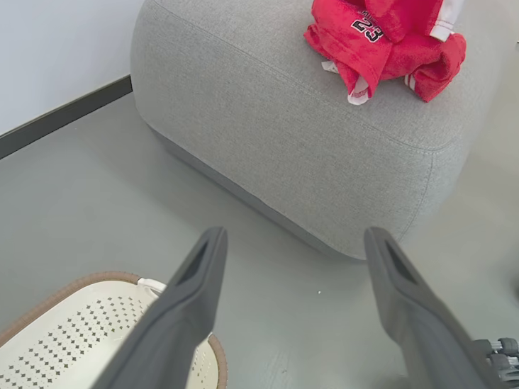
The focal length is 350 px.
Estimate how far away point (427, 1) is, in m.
0.35
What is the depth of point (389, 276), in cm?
9.2
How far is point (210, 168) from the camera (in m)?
0.65
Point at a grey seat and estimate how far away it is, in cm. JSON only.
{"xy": [340, 166], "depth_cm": 47.4}
